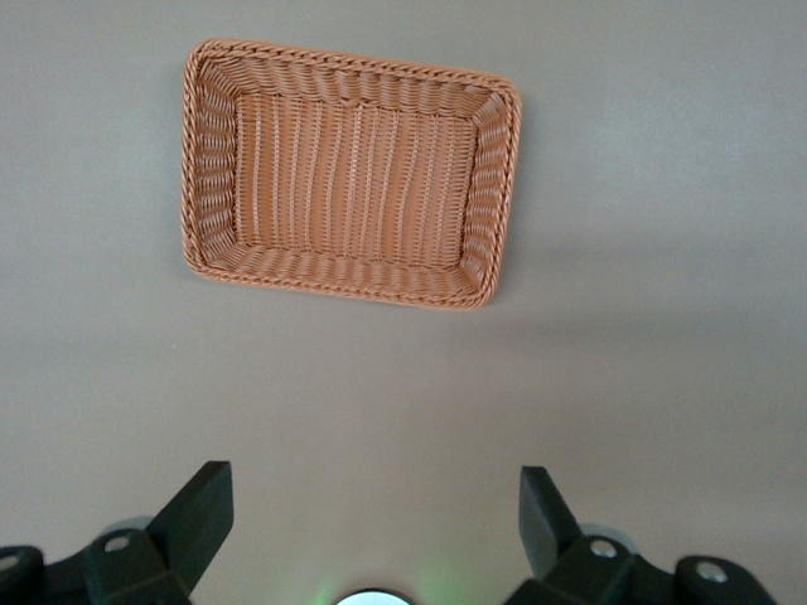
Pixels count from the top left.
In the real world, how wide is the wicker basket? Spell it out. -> Twenty-five centimetres.
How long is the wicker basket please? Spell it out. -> Thirty-four centimetres.
